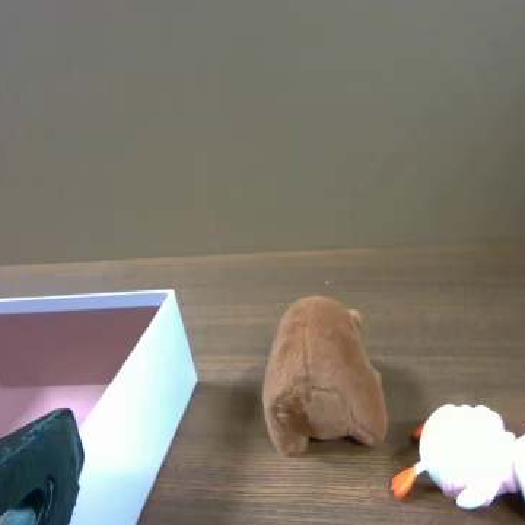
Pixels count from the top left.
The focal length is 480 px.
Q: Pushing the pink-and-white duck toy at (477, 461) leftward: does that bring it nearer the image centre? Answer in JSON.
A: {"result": "yes"}
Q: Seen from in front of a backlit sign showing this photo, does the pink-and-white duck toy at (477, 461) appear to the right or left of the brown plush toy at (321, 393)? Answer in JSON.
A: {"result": "right"}
